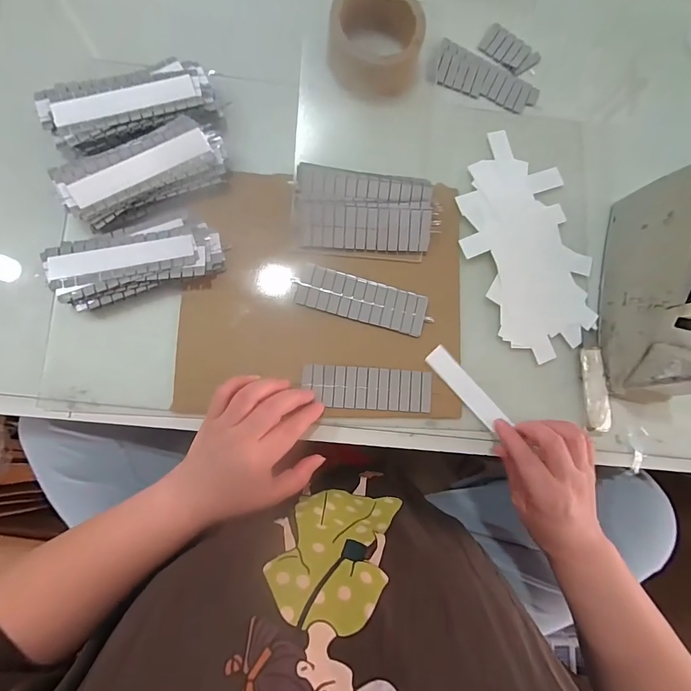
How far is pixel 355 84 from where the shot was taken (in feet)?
1.333

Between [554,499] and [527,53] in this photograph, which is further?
[527,53]

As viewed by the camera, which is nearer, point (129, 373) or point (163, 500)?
point (163, 500)

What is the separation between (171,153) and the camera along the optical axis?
355mm

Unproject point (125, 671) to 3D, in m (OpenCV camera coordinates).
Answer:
(-0.117, 0.173, 0.207)

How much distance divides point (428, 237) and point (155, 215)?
267 millimetres

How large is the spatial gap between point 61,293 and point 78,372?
0.072 m

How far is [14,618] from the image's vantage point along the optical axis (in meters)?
0.275

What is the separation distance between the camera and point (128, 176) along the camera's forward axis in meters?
0.349

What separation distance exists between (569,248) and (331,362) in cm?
28.2

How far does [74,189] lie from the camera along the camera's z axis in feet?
1.121

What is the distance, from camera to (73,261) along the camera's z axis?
0.347m

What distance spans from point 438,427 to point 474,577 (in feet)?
0.447

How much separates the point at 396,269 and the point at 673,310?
253 millimetres

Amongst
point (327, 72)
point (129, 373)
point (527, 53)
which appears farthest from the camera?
point (527, 53)

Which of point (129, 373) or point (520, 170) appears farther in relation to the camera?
point (520, 170)

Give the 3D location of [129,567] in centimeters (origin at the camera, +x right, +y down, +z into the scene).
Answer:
(-16.7, 17.2, 30.2)

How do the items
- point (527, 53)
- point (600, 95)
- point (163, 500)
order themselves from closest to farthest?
point (163, 500) < point (527, 53) < point (600, 95)

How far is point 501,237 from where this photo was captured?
40.5 centimetres

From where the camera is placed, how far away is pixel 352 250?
0.389m

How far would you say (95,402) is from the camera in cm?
35.6

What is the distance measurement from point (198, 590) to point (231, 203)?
0.328 m

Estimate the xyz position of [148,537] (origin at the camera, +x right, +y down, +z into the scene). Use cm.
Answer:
(-15.7, 15.3, 31.1)
